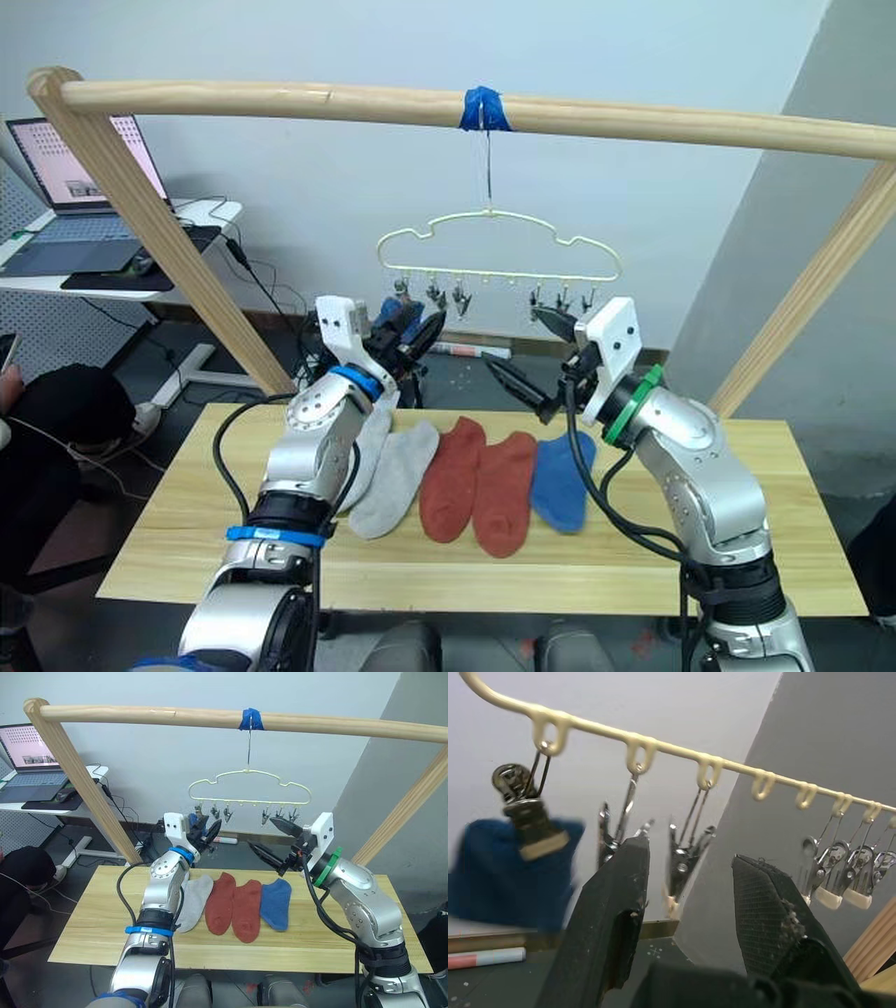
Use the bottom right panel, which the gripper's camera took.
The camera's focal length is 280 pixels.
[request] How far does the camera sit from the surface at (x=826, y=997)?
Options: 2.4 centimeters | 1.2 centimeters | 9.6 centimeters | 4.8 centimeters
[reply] 4.8 centimeters
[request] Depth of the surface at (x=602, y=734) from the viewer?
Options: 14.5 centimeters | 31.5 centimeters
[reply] 14.5 centimeters
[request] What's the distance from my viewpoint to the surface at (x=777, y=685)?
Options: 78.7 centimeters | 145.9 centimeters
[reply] 78.7 centimeters
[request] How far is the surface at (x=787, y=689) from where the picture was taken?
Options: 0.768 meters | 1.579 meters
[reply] 0.768 meters
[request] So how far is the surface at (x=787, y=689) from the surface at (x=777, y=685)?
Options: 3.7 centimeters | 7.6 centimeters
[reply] 3.7 centimeters
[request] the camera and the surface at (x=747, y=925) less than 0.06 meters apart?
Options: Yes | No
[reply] No
